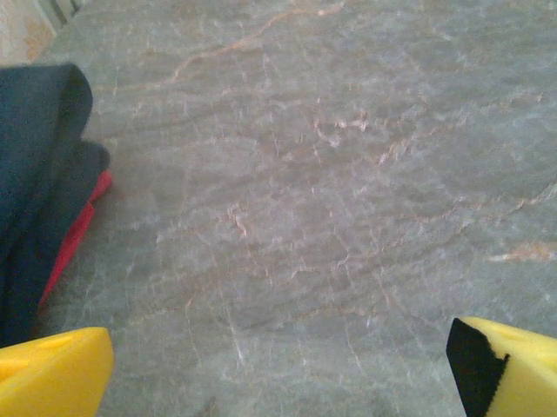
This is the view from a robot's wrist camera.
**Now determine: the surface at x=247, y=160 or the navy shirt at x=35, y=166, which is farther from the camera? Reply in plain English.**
It would be the surface at x=247, y=160.

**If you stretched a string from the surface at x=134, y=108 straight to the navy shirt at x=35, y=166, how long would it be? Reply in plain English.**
It comes to 5.2 in.

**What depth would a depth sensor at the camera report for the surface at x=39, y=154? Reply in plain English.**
Depth: 5.8 in.

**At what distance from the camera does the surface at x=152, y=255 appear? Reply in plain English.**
It's about 7.3 in away.

